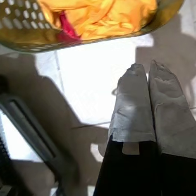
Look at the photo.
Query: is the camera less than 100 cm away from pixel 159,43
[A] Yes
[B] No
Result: A
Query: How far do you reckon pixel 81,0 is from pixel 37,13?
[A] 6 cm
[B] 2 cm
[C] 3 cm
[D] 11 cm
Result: D
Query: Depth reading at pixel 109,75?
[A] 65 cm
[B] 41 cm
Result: A
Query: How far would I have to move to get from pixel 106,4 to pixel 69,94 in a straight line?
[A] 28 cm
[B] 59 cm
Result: A
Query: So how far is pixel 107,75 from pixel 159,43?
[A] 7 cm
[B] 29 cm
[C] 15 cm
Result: C
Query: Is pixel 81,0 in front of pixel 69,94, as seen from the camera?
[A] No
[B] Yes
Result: B
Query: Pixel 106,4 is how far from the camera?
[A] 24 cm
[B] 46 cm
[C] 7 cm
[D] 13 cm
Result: B
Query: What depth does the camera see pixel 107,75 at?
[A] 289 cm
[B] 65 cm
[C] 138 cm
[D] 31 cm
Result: B
